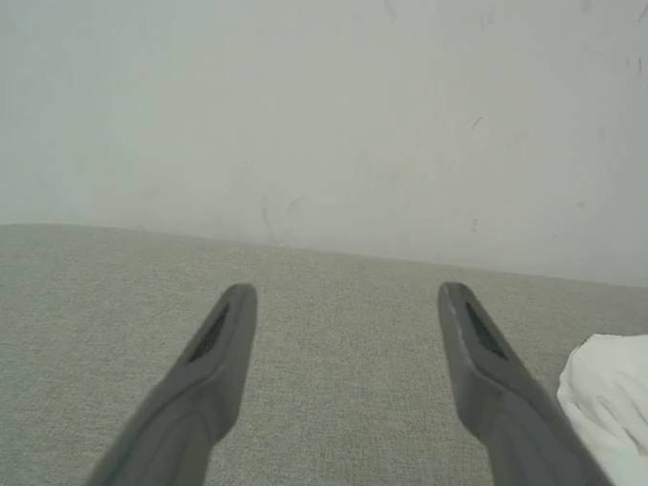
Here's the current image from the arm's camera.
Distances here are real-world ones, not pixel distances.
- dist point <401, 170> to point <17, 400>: 0.427 metres
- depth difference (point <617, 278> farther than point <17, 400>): 0.339 metres
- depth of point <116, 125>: 0.564 metres
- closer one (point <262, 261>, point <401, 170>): Point <262, 261>
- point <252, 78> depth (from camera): 0.524 metres
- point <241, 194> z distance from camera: 0.594 metres
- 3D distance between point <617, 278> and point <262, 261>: 0.483 metres
